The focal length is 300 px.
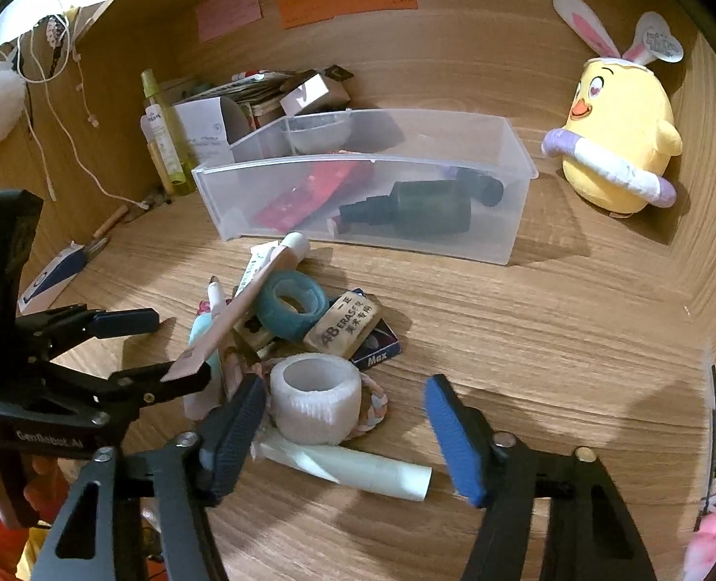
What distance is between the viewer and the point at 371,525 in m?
0.095

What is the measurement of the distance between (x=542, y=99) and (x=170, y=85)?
1.934 feet

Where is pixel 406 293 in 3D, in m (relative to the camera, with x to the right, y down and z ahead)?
(0.031, 0.002, 0.189)

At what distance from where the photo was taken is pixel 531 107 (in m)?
0.294

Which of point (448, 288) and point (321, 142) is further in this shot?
point (321, 142)

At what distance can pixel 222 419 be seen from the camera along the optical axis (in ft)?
0.248

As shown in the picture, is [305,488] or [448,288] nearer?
[305,488]

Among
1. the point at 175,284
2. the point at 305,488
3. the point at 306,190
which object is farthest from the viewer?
the point at 175,284

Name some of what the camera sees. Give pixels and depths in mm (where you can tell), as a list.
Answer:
- eraser [346, 327]: 151 mm
- blue tape ring [292, 306]
- white tape roll [317, 403]: 107 mm

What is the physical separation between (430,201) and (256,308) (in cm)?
12.3

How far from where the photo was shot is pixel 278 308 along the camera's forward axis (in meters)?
0.153

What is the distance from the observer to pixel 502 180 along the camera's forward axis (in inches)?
5.97

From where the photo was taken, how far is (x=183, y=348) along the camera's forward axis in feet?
0.581

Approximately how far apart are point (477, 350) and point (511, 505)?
0.110 m

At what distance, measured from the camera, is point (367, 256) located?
0.724 feet

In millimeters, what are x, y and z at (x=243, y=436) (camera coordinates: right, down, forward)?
(-35, 44, 79)

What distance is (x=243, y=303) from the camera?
139 millimetres

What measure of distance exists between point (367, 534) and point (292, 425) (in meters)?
0.057
